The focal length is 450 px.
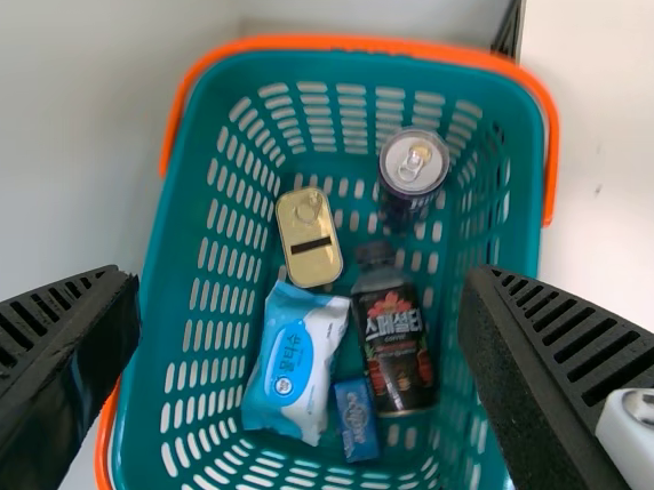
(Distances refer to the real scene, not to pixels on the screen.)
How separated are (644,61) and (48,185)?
0.482m

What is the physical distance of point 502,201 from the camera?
34.0 centimetres

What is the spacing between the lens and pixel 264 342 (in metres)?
0.441

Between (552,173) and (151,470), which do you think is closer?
(552,173)

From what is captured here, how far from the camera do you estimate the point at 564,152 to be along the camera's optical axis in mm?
352

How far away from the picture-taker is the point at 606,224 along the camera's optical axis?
0.339 metres

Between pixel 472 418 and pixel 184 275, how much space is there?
239mm

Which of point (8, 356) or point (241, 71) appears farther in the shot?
point (241, 71)

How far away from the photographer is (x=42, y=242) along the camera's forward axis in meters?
0.344

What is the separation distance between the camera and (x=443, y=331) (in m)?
0.453

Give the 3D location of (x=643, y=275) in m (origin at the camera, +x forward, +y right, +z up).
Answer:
(0.331, 0.238, -0.023)

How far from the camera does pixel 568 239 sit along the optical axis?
13.43 inches

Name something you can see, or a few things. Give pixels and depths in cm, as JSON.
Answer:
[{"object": "bottle", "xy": [393, 337], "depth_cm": 41.1}, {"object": "tin", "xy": [309, 238], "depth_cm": 45.7}, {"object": "can", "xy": [413, 163], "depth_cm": 35.0}]

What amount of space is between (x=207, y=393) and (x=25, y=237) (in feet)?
0.638

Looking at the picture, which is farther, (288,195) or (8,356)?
(288,195)

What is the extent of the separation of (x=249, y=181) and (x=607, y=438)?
0.394m

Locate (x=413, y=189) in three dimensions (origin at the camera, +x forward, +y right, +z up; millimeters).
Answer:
(349, 68, 44)

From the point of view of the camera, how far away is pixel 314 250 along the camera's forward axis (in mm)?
454
